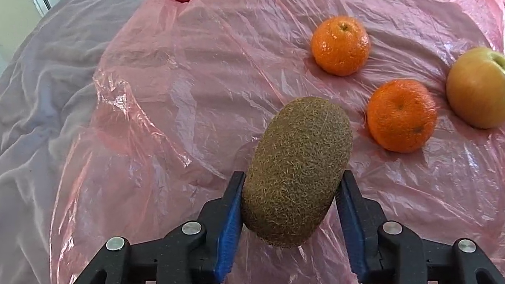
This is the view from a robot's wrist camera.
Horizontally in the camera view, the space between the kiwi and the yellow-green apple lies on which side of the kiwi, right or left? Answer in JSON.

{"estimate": "right"}

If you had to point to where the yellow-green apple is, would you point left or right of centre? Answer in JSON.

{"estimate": "right"}

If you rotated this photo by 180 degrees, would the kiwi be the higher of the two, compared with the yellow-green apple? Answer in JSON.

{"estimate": "yes"}

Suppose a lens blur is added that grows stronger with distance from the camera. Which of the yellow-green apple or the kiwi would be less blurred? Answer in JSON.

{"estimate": "the kiwi"}

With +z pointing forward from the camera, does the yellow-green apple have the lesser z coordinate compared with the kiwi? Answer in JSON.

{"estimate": "no"}

